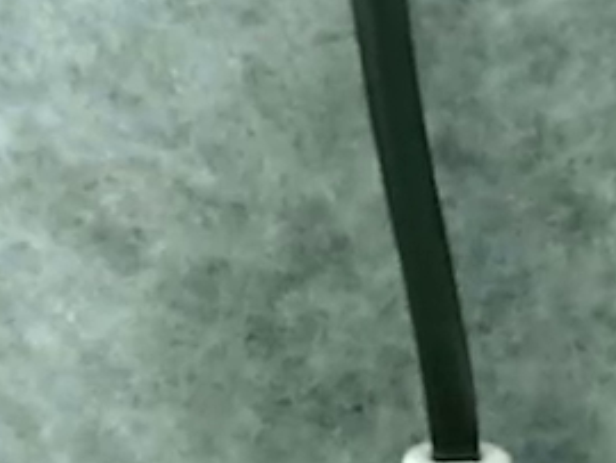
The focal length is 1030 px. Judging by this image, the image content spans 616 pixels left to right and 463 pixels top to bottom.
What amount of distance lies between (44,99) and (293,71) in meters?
0.024

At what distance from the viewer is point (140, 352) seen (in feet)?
0.362

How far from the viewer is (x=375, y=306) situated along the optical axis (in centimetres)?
10.9

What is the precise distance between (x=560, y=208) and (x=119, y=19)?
0.047 meters

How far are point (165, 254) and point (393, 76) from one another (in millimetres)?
32

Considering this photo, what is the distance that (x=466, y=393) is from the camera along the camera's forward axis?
98 millimetres

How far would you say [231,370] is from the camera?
110 millimetres

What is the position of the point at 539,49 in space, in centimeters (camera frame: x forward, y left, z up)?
(10.3, -2.3, 1.8)

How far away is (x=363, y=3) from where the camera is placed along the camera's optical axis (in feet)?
0.299

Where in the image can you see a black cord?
(402, 165)

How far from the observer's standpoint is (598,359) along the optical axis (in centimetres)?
10.9

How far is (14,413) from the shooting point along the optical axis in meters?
0.112

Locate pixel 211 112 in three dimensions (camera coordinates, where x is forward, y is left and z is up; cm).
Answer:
(10.6, 1.0, 1.2)

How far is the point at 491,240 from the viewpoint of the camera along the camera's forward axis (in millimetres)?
107
